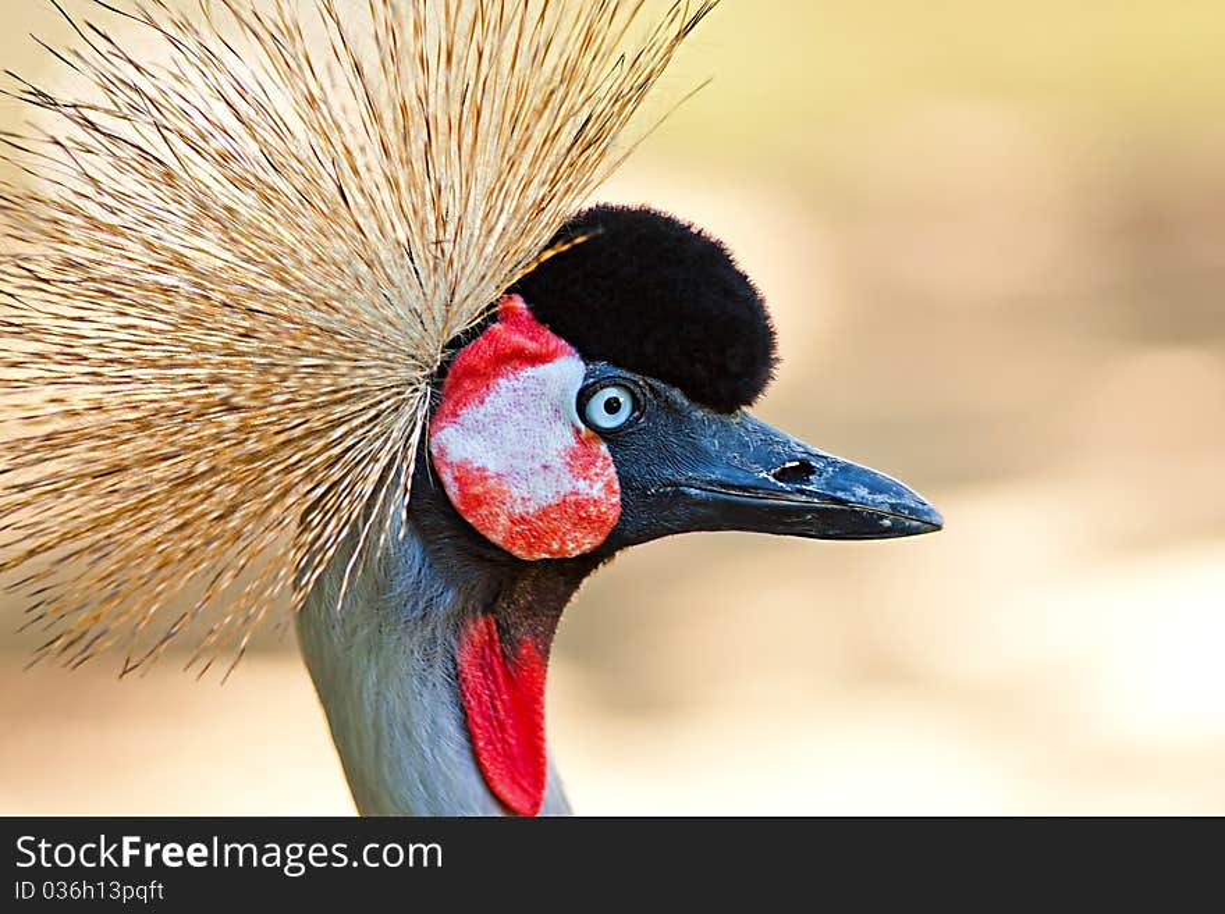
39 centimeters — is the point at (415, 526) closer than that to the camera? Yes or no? no
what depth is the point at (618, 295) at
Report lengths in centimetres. 58.6 centimeters
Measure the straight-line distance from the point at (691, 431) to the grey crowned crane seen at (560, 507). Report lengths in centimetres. 3.8 centimeters
